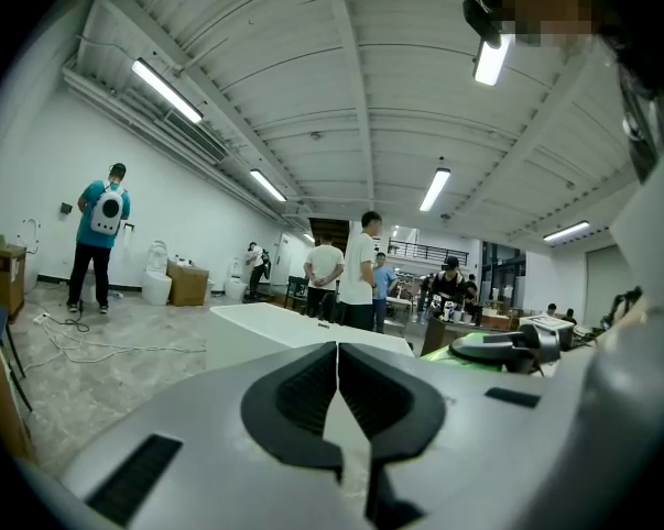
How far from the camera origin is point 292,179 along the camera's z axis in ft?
10.622

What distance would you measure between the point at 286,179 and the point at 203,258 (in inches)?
98.95

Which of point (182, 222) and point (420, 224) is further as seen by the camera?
point (420, 224)

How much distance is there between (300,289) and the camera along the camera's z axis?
4568 millimetres

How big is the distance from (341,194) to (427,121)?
239.0cm

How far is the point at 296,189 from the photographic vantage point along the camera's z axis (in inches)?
137.91

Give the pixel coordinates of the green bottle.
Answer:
[492,365]

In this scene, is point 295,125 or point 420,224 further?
point 420,224

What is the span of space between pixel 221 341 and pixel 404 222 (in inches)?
163.91

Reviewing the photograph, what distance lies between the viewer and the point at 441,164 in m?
1.952

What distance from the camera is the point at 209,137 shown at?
6.325ft

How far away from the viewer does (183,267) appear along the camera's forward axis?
2176mm

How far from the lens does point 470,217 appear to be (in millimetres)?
3072

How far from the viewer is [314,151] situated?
233.2 cm

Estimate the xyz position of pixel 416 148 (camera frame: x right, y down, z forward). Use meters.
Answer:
(1.148, -1.575, 1.827)

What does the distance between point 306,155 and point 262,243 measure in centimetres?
331.6

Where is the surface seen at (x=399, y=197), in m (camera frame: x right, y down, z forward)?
(1.409, -1.422, 3.196)

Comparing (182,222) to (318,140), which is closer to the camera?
(318,140)
